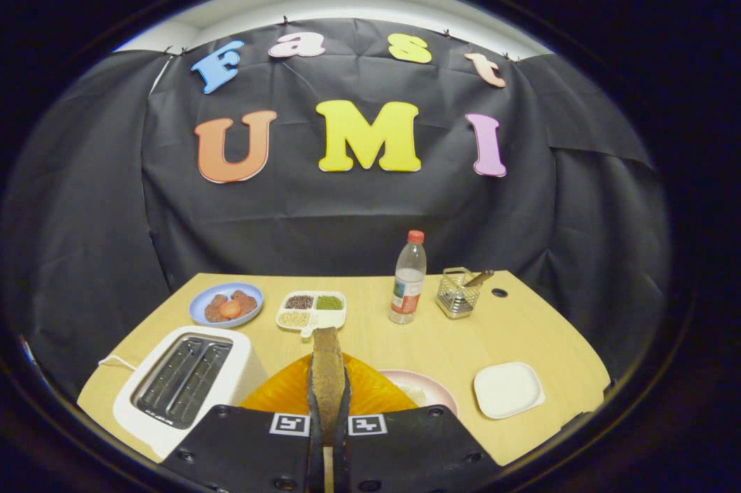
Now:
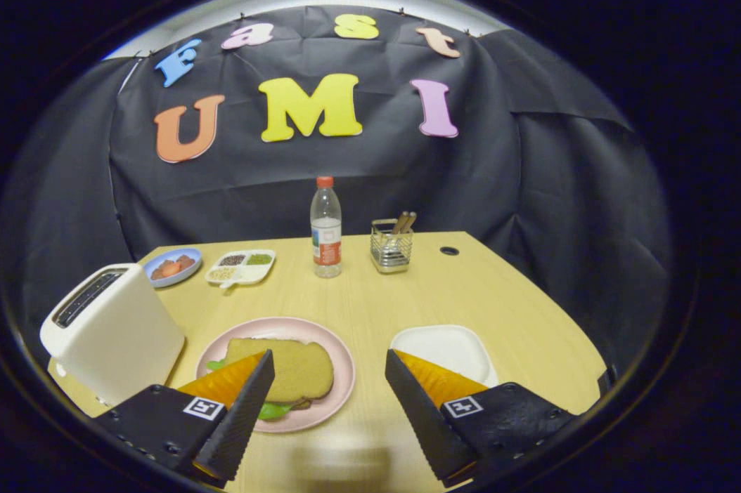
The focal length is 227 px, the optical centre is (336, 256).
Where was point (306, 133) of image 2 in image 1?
[366, 165]
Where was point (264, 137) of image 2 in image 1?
[322, 165]
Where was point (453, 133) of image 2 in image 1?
[502, 172]
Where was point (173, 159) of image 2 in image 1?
[218, 178]
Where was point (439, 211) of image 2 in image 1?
[482, 249]
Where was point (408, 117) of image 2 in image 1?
[464, 155]
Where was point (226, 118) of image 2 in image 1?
[279, 139]
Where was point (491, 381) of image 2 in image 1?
[540, 403]
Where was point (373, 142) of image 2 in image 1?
[430, 180]
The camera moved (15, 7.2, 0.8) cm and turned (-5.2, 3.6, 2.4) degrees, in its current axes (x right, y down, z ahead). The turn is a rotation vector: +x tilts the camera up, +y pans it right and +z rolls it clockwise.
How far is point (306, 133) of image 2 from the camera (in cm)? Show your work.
Match in image 1: (366, 165)
Lens distortion: too large to triangulate
Depth ≈ 68.4 cm
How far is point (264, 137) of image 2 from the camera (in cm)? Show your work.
Match in image 1: (322, 165)
Lens distortion: too large to triangulate
Depth ≈ 67.1 cm
